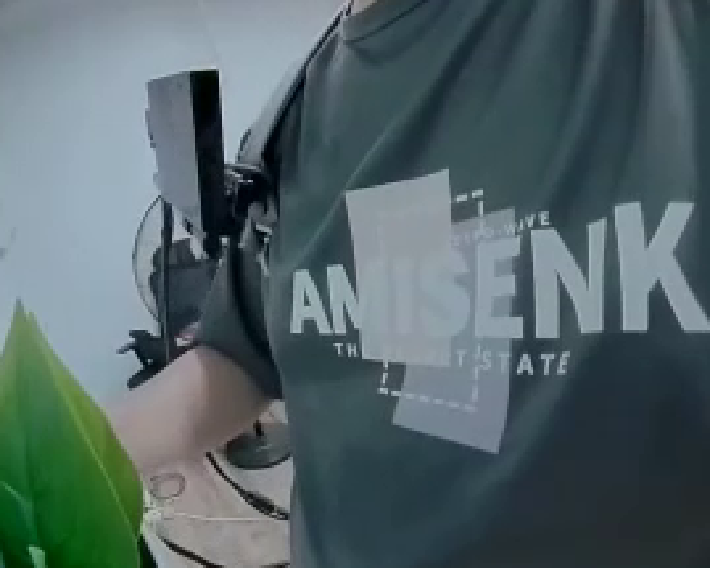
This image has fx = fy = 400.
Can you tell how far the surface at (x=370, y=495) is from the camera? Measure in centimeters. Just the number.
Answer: 18.4
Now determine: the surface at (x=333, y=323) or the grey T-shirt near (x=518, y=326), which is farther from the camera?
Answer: surface at (x=333, y=323)
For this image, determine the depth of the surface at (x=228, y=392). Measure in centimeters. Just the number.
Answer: 32.7
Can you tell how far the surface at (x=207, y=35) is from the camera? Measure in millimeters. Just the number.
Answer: 2518
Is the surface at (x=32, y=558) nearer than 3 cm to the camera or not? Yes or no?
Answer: no
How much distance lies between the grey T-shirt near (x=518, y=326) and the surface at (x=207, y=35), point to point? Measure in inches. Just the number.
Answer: 120.8
